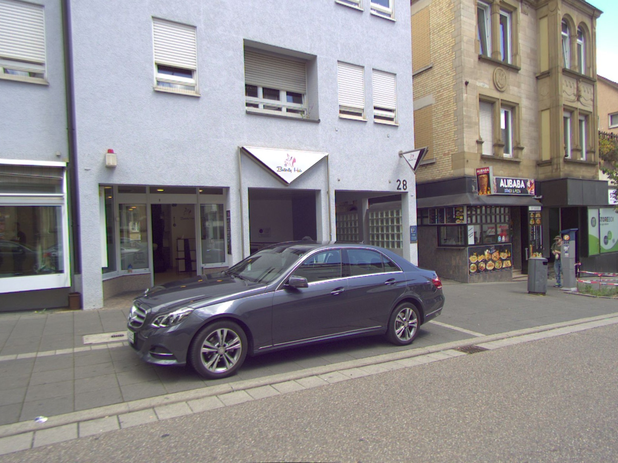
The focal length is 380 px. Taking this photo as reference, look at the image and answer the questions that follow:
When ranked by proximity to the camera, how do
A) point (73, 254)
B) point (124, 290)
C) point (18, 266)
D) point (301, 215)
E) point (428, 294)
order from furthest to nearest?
point (301, 215)
point (18, 266)
point (124, 290)
point (73, 254)
point (428, 294)

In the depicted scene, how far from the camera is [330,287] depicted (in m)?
5.01

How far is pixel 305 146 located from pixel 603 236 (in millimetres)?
17194

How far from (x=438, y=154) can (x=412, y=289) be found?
958cm

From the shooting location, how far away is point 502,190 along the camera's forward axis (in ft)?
46.7

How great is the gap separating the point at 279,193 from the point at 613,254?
17023 millimetres

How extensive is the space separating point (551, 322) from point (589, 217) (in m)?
13.3

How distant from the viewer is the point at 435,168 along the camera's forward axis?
1418cm

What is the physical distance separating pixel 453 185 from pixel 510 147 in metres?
3.75

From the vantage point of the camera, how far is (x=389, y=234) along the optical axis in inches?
510

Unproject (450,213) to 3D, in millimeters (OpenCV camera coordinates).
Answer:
(4906, -583, 13414)

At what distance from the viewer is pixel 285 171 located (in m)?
9.35

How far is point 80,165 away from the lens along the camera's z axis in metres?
7.16

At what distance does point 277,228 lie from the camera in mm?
17786

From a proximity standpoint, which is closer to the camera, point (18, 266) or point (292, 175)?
point (292, 175)

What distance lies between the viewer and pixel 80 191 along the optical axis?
714 cm

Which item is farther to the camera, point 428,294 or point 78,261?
point 78,261

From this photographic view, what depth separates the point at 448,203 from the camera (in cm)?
1318

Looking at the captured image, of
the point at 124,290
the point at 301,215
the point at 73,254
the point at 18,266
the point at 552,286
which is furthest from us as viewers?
the point at 301,215

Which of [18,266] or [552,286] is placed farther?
[552,286]

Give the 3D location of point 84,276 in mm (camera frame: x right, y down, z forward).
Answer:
(-4334, 827, 7185)

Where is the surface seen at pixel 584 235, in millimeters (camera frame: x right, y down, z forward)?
(12444, 184, 17633)

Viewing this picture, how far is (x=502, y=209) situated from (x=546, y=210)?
573 centimetres
